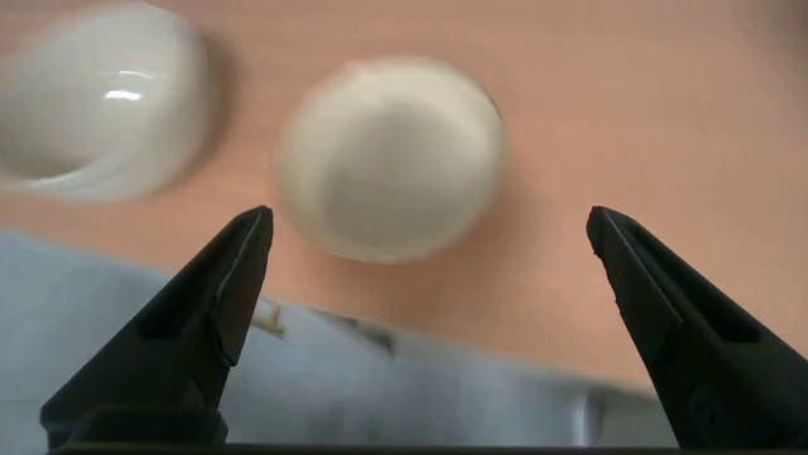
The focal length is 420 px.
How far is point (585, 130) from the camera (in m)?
0.263
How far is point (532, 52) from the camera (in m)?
0.299
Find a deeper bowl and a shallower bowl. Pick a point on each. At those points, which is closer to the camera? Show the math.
Deeper bowl: pixel (94, 103), depth ≈ 31.0 cm
Shallower bowl: pixel (393, 159), depth ≈ 27.0 cm
Depths: 27.0 < 31.0
Closer: shallower bowl
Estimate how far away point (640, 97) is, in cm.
26.9
